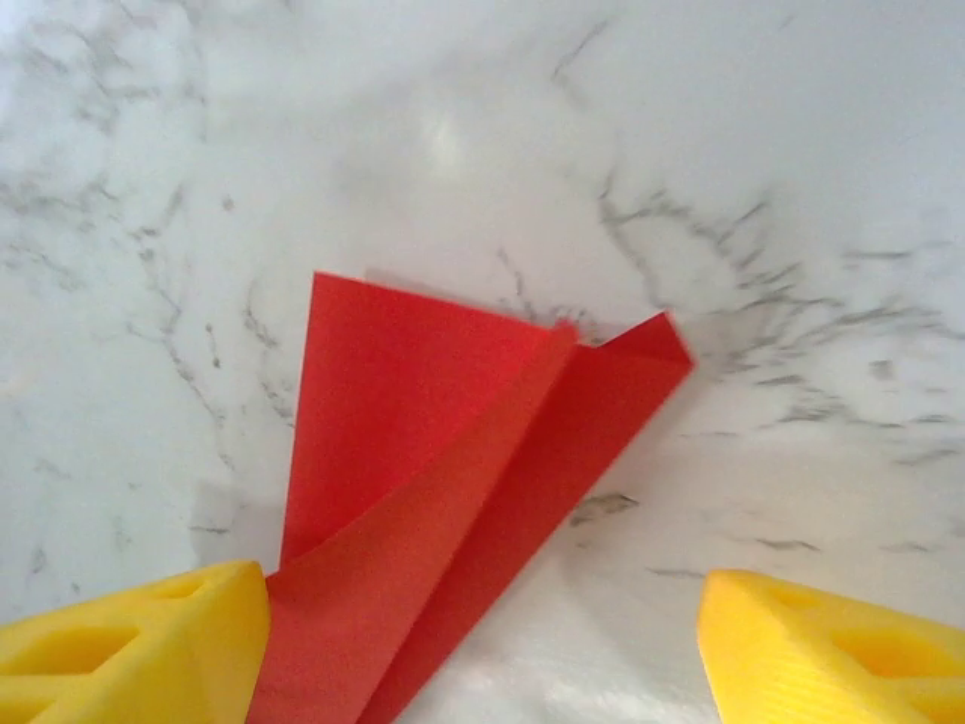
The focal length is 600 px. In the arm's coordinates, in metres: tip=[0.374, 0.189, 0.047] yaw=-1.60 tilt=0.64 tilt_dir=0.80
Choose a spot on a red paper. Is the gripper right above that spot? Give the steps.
Red paper: pixel (457, 429)
Going straight down, the gripper lands at: (563, 540)
Offset right in the image ≈ -0.024 m
Offset up in the image ≈ 0.021 m
Image right, in the arm's axes = (cos(yaw), sin(yaw)) = (cos(-1.60), sin(-1.60)) = (-0.029, -1.000)
Image up, in the arm's axes = (-sin(yaw), cos(yaw)) = (1.000, -0.029)
Move = offset right × image right + offset up × image up = -0.024 × (-0.029, -1.000) + 0.021 × (1.000, -0.029) = (0.022, 0.023) m
New position = tip + move = (0.374, 0.189) + (0.022, 0.023) = (0.396, 0.212) m
Distance to move = √(0.022² + 0.023²) = 0.032 m
Lined up (within 0.02 m)? 0.032 ≥ 0.02, so no
